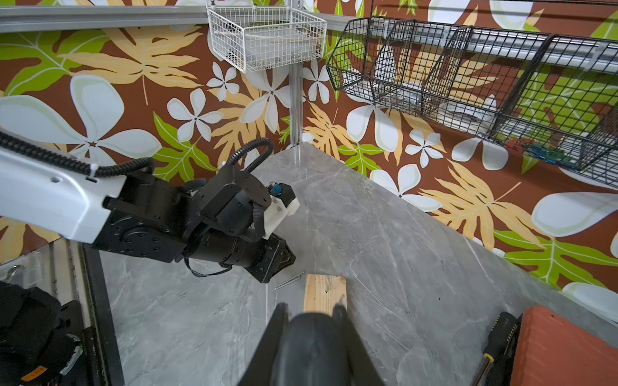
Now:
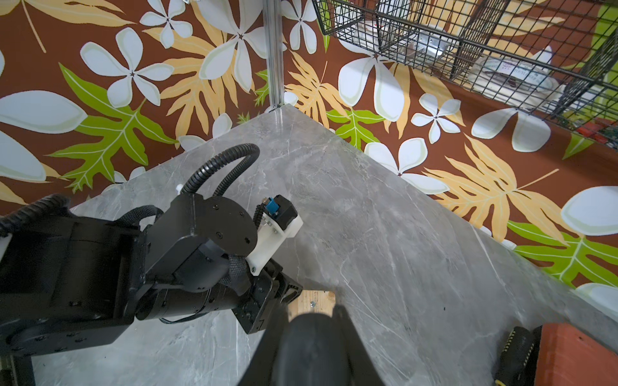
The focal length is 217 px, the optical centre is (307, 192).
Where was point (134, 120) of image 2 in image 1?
[191, 151]
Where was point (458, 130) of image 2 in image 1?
[441, 156]
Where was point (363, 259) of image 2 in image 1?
[369, 258]
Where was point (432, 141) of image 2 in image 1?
[423, 166]
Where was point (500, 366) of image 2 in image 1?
[488, 343]
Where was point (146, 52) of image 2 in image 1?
[207, 104]
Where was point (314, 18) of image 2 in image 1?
[327, 79]
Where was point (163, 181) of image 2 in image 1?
hidden
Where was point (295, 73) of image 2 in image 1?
[312, 118]
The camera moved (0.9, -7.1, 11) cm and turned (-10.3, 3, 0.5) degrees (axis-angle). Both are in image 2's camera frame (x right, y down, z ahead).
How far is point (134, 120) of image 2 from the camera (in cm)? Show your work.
Same point in image 1: (191, 151)
Lens distortion: small
Without the rotation = (191, 151) rotated by (10.3, -3, -0.5) degrees = (169, 108)
Disparity in x = 169 - 134 = 35 px
Pixels from centre = 169 - 307 = -138 px
Depth = (focal length * move right - pixels from centre * move ahead) / disparity = (217 * 0.9 - (-138) * 11) / 35 = (195.3 - (-1518)) / 35 = 1713.3 / 35 = 49.0 cm
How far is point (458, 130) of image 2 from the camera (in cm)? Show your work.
Same point in image 1: (441, 156)
Lens distortion: small
Without the rotation = (441, 156) rotated by (10.3, -3, -0.5) degrees = (431, 115)
Disparity in x = 431 - 458 = -27 px
Pixels from centre = 431 - 307 = 124 px
Depth = (focal length * move right - pixels from centre * move ahead) / disparity = (217 * 0.9 - 124 * 11) / (-27) = (195.3 - 1364) / (-27) = -1168.7 / (-27) = 43.3 cm
